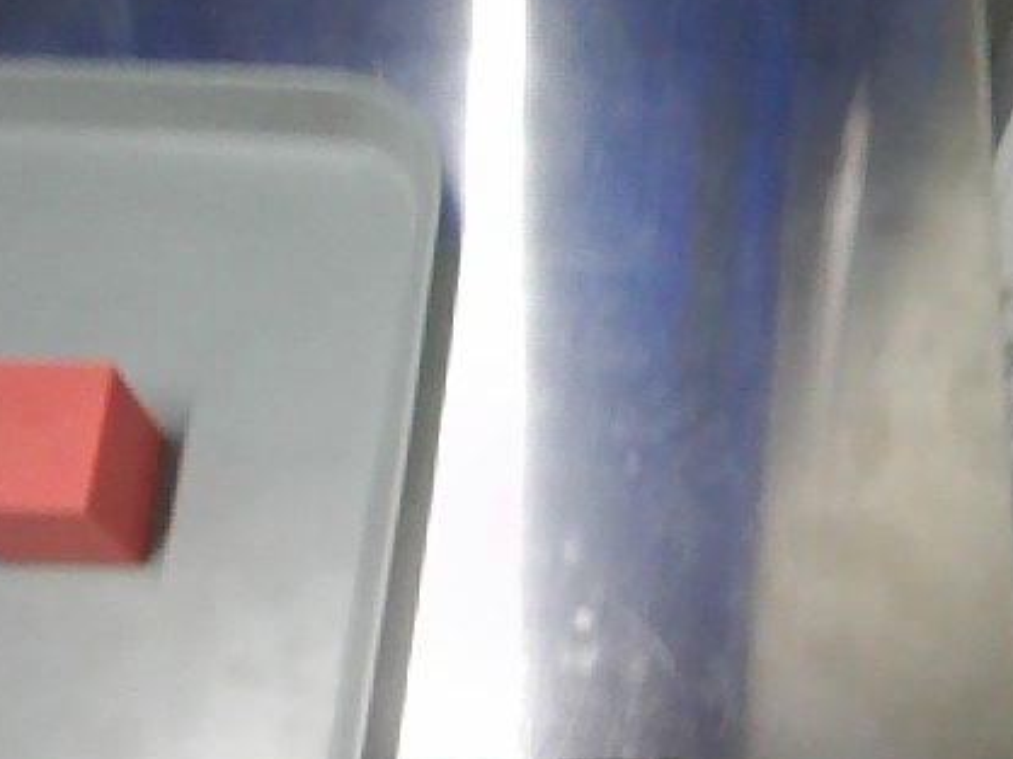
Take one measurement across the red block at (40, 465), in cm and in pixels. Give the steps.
Physical size ≈ 4.5 cm
Edges: (38, 562), (44, 363)
Size in pixels = sqrt((44 - 38)^2 + (562 - 363)^2) = 199 px
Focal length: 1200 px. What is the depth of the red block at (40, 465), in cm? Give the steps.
Depth = focal length * physical size / size in pixels = 1200 * 4.5 / 199 = 27.1 cm
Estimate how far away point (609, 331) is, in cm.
29.4
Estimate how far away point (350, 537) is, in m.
0.27
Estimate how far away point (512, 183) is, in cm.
31.4
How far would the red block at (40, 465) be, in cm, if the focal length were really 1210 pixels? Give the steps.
Depth = focal length * physical size / size in pixels = 1210 * 4.5 / 199 = 27.4 cm
